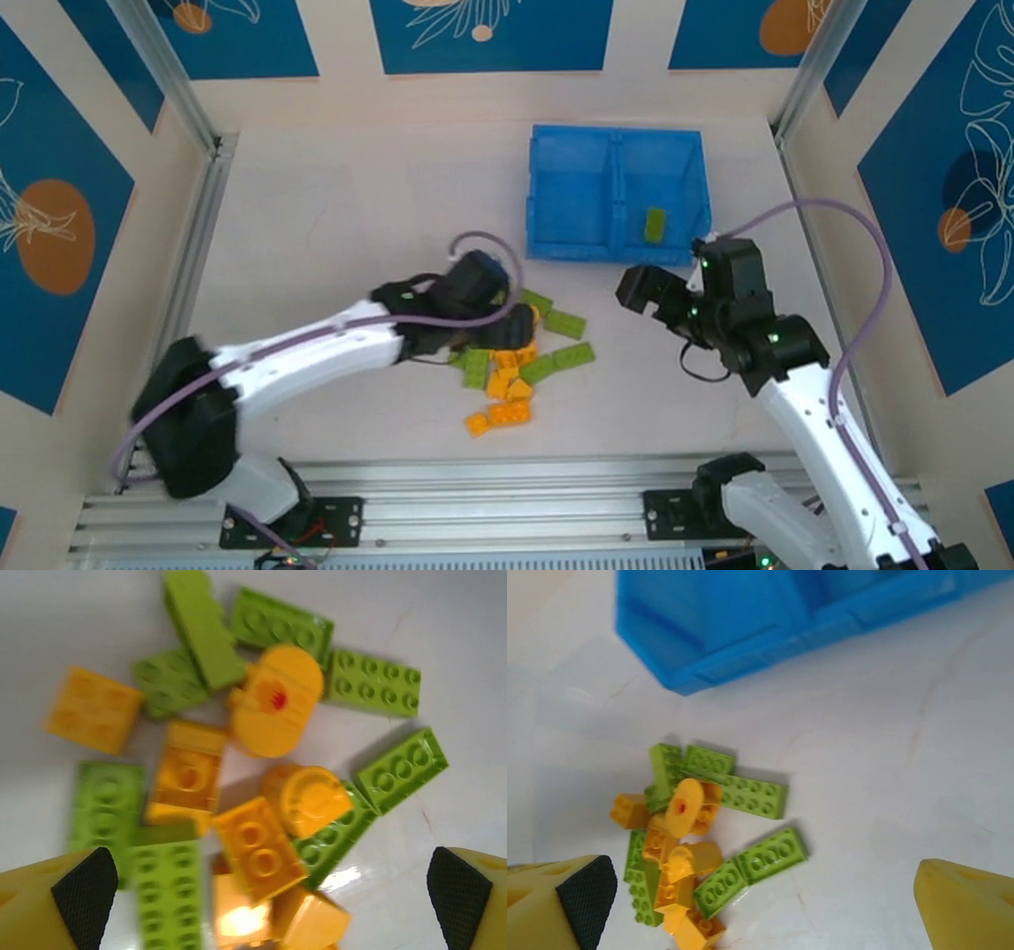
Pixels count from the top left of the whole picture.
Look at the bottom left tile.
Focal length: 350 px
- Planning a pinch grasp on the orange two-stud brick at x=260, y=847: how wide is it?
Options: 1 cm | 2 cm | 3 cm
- 3 cm
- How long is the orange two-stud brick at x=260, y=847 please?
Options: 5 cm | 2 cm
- 5 cm
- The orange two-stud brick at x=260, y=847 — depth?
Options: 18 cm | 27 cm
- 18 cm
